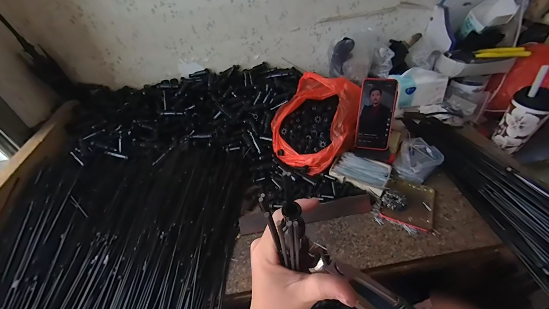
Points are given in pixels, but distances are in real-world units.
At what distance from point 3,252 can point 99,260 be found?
0.15 metres

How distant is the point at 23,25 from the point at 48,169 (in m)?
0.44

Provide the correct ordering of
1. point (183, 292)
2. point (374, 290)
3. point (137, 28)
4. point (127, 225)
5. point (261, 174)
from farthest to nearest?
point (137, 28), point (261, 174), point (127, 225), point (183, 292), point (374, 290)

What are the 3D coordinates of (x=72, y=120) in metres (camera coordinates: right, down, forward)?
(-0.582, -0.097, 0.719)

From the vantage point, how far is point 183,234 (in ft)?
1.68

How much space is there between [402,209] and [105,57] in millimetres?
932

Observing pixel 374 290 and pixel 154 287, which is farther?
pixel 154 287

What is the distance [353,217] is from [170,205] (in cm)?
40.6

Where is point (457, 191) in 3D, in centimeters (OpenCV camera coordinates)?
(41.6, 8.4, 56.9)

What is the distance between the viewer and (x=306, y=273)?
218 mm

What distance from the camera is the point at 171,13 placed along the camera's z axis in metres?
0.72

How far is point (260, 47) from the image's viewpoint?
0.82 m

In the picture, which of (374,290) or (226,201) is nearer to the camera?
(374,290)

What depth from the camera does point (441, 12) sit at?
2.602 ft

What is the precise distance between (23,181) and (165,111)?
36.3 centimetres

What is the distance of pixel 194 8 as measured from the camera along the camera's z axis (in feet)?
2.37

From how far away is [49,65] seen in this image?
72.6 centimetres

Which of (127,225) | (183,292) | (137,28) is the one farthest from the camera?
(137,28)

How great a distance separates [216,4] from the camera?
2.378ft

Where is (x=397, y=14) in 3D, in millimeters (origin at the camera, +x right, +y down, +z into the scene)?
(400, -456, 811)

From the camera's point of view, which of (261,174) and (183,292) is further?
(261,174)

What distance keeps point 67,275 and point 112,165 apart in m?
0.27

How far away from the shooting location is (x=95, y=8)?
0.69 m
